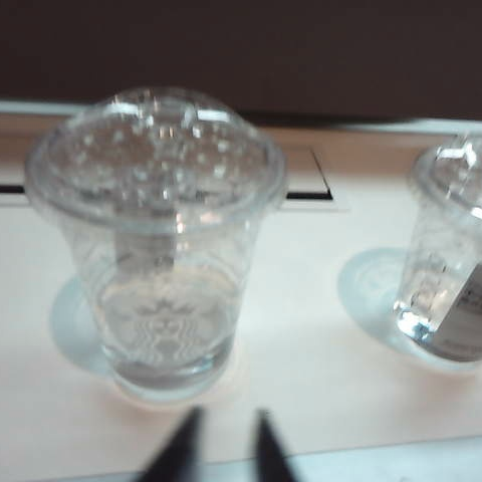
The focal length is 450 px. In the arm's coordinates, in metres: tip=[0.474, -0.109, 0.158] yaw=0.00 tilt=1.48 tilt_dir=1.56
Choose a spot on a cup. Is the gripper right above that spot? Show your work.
Cup: pixel (161, 242)
Spot straight below the gripper: below the image
Gap right in the image ≈ -0.030 m
Gap up in the image ≈ 0.068 m
Image right, in the arm's axes = (cos(yaw), sin(yaw)) = (cos(0.00), sin(0.00)) = (1.000, 0.000)
Image up, in the arm's axes = (-sin(yaw), cos(yaw)) = (0.000, 1.000)
Move = gap right × image right + gap up × image up = -0.030 × (1.000, 0.000) + 0.068 × (0.000, 1.000) = (-0.030, 0.068) m
Goal = tip + move = (0.474, -0.109) + (-0.030, 0.068) = (0.444, -0.041) m
Distance to move = √((-0.030)² + 0.068²) = 0.074 m
Lined up (within 0.02 m)? 0.074 ≥ 0.02, so no
